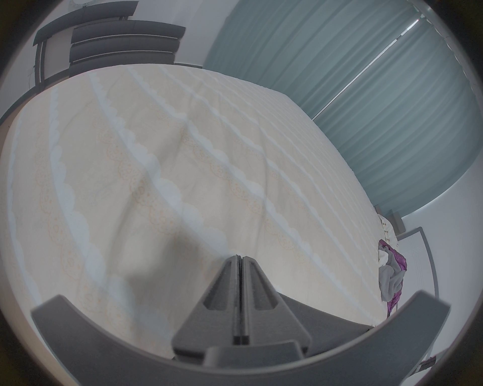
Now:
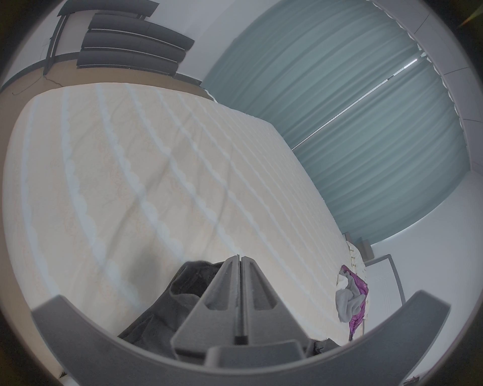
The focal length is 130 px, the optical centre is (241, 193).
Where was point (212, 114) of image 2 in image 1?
[226, 83]
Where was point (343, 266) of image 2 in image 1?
[380, 241]
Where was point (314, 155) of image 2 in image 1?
[335, 124]
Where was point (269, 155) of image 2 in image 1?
[294, 123]
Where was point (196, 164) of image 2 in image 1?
[222, 129]
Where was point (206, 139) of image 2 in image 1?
[227, 105]
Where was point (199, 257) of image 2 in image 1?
[250, 250]
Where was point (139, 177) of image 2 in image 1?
[149, 147]
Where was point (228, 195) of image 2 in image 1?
[268, 164]
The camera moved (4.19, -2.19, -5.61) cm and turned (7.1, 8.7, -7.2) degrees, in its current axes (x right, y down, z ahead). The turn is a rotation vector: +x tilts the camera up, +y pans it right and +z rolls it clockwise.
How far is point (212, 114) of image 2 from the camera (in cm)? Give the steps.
Match in image 1: (226, 83)
Lens distortion: too large to triangulate
Depth ≈ 40.8 cm
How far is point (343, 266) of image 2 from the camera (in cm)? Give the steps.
Match in image 1: (380, 241)
Lens distortion: too large to triangulate
Depth ≈ 59.8 cm
